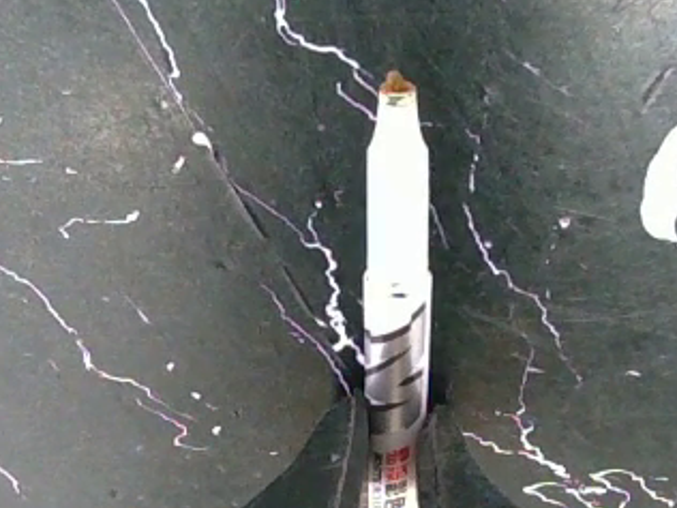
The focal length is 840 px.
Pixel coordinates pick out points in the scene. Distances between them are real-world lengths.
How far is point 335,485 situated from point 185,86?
0.055 meters

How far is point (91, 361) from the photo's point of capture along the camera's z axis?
0.475 ft

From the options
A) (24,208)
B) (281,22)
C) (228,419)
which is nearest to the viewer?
(281,22)

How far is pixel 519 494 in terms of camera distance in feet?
0.515

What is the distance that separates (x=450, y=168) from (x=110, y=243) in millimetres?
52

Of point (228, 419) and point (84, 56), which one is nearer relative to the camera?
point (84, 56)

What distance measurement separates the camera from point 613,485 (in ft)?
0.503

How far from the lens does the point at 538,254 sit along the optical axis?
12.3cm

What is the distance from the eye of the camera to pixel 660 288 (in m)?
0.125

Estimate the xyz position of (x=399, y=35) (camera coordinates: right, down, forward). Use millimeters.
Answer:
(8, -27, 106)

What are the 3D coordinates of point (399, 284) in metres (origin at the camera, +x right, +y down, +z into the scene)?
(0.009, 0.004, 0.124)

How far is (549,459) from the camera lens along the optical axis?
15.0 cm

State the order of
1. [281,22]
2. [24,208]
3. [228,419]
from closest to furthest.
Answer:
[281,22] → [24,208] → [228,419]

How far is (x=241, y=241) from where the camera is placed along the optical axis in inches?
5.00

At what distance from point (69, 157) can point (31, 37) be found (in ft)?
0.057

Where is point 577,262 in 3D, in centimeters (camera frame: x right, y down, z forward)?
(3.6, 0.1, 12.4)

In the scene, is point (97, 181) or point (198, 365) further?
point (198, 365)

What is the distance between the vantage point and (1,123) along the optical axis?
11.9 centimetres

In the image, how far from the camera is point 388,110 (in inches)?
4.40

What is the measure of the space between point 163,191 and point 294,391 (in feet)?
0.140

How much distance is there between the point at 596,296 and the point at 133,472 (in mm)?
93

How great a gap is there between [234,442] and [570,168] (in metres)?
0.079
